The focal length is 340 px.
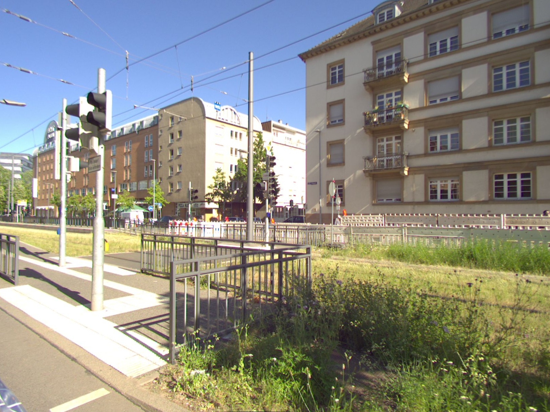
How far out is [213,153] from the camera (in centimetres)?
5207

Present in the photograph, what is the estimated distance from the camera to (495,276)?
879 centimetres

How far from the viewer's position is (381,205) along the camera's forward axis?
2537 centimetres

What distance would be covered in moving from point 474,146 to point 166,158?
47.1 m

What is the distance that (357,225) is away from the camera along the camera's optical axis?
16.5 m

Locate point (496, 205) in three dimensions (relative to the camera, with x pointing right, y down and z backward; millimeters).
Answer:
(13055, -50, -20973)

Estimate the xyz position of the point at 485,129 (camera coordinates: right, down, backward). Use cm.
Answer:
(1271, -453, -2137)

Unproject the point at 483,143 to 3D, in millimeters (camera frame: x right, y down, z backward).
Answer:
(12595, -3684, -21411)

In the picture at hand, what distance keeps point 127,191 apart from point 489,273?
223 feet

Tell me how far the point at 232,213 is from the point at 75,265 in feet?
157

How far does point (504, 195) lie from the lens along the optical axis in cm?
2513

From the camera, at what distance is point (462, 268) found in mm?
9725

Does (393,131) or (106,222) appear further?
(106,222)

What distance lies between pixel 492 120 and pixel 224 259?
62.5 ft

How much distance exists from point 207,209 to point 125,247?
3835 centimetres

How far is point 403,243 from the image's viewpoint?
43.3 ft

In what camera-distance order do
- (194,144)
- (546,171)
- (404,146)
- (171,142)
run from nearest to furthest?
1. (546,171)
2. (404,146)
3. (194,144)
4. (171,142)

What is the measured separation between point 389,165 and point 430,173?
258cm

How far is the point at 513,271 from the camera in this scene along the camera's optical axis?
949cm

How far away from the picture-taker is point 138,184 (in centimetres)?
6466

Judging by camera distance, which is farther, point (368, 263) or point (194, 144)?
point (194, 144)

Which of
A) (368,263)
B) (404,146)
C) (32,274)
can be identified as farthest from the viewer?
(404,146)

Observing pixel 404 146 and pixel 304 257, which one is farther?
pixel 404 146
